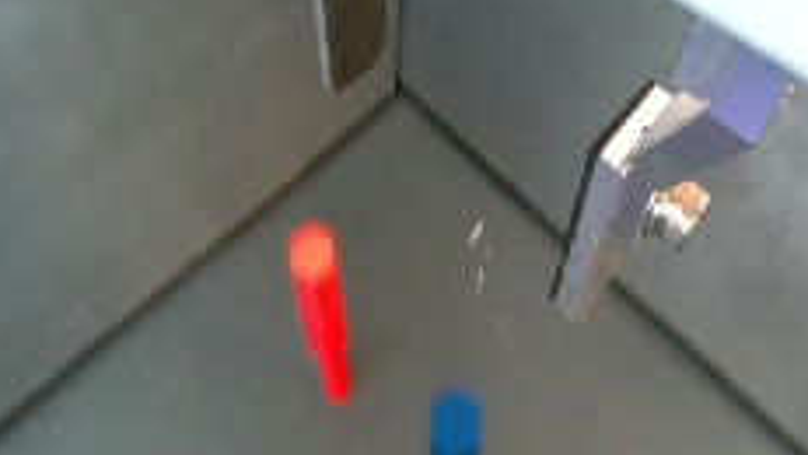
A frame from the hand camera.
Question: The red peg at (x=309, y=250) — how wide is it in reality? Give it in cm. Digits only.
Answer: 2.0

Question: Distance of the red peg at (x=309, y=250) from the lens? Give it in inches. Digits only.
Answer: 9.9

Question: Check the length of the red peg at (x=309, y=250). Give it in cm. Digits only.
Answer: 10.0

